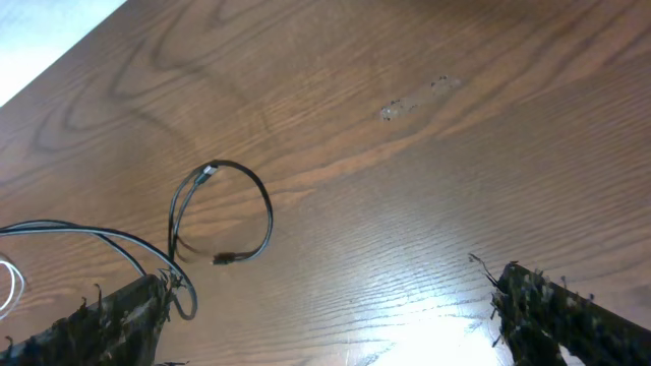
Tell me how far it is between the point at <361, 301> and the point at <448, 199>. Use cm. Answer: They're about 14.4 cm apart.
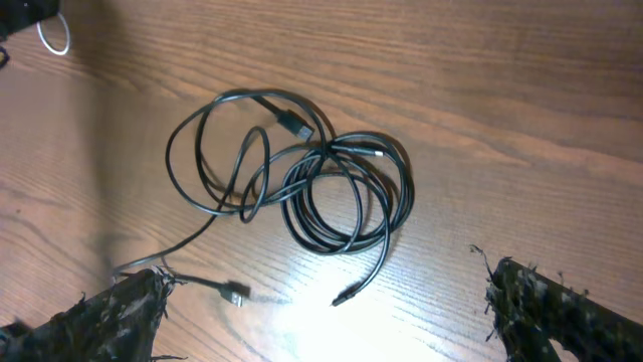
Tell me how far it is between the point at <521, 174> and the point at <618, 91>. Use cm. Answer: They're about 8.8 cm apart.
